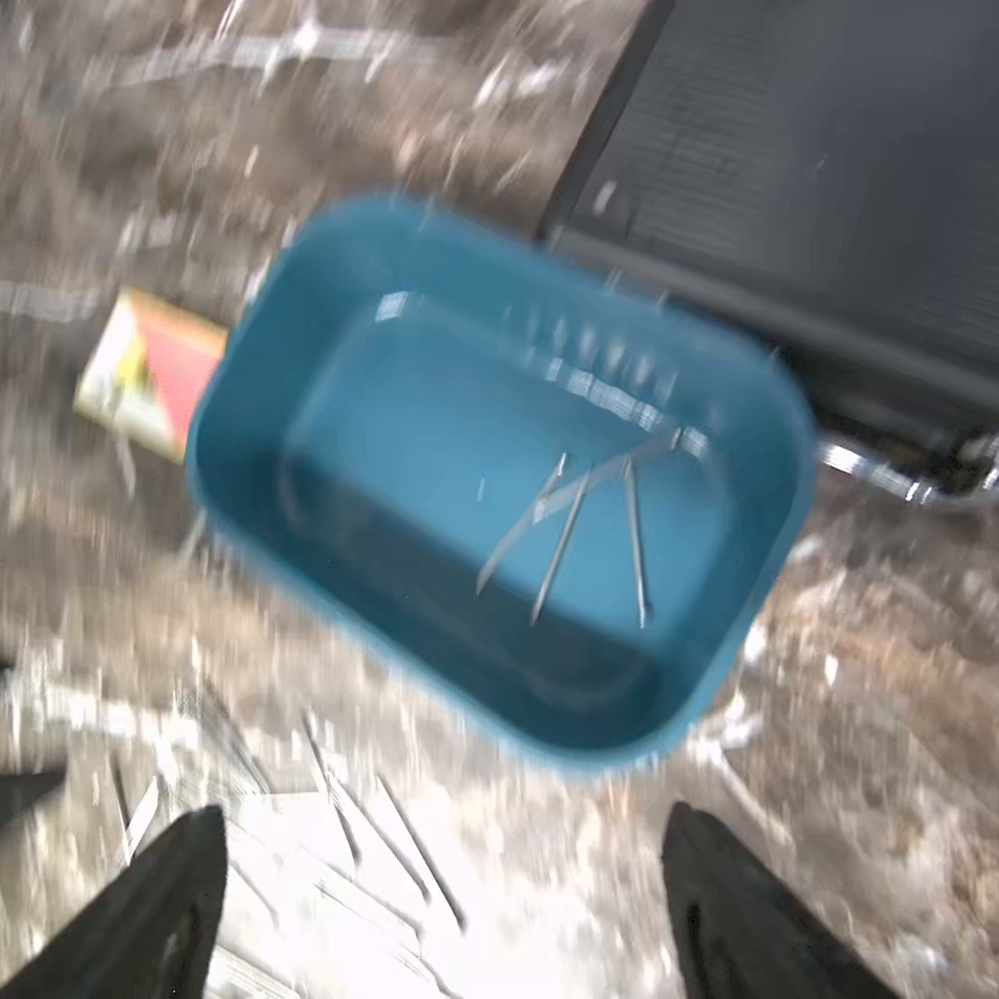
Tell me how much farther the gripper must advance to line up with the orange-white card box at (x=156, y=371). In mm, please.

264 millimeters

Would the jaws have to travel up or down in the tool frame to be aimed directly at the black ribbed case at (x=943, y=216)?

up

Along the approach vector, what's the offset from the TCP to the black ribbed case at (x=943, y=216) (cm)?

16.3 centimeters

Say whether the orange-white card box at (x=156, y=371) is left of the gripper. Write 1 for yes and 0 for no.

1

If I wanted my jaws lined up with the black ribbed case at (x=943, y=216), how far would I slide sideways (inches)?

7.1 inches right

